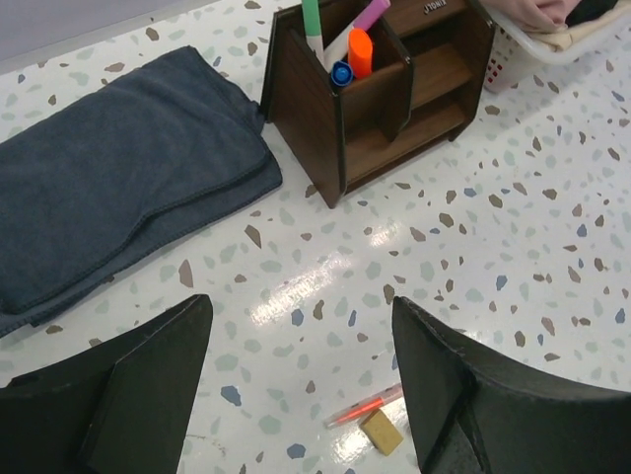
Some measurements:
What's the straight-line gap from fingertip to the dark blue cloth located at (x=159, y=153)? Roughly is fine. 299 millimetres.
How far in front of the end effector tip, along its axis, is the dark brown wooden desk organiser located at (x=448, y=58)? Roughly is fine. 313 millimetres.
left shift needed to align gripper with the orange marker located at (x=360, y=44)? No.
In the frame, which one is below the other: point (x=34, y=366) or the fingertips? Point (x=34, y=366).
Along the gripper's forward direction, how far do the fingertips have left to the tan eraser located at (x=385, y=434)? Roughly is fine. 15 millimetres.
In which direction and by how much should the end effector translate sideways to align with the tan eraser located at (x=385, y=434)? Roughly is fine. Right: 64 millimetres.
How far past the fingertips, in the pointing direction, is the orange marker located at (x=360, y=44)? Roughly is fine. 225 millimetres.
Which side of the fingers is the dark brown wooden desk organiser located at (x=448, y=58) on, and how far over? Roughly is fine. Right: 138 millimetres.
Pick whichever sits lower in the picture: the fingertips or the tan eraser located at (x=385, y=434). The tan eraser located at (x=385, y=434).
